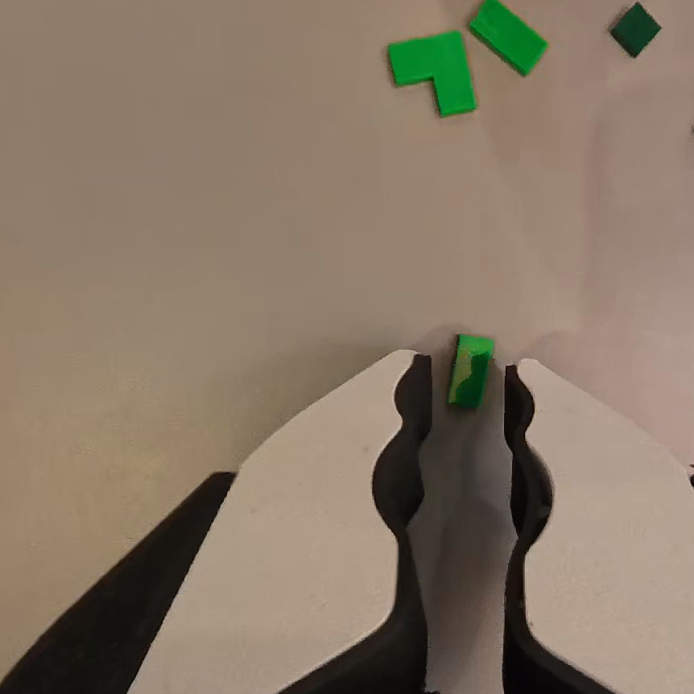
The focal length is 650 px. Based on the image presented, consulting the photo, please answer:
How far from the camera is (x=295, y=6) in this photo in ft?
0.49

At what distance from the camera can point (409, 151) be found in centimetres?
14.9

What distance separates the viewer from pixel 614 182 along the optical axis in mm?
145

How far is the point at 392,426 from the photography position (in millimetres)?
103

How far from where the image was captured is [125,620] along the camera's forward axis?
75 millimetres

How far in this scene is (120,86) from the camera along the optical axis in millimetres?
154

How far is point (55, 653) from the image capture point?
7.2 cm

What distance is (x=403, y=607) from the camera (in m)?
0.07

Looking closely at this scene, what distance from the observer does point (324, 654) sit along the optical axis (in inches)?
2.64
